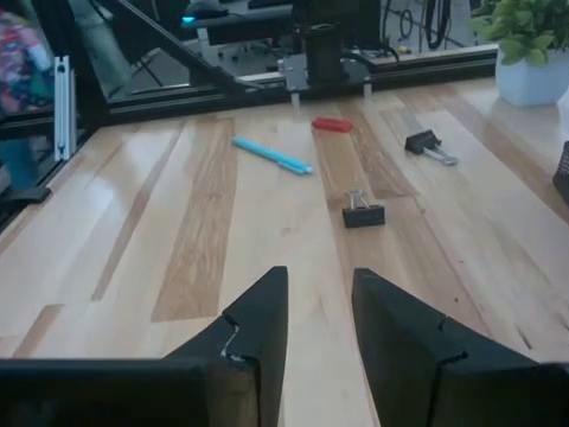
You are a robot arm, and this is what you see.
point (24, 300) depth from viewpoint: 292 millimeters
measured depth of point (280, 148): 456 millimeters
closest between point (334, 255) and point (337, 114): Point (334, 255)
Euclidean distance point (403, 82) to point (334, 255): 389 millimeters
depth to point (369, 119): 497 millimeters
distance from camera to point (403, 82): 576 millimeters
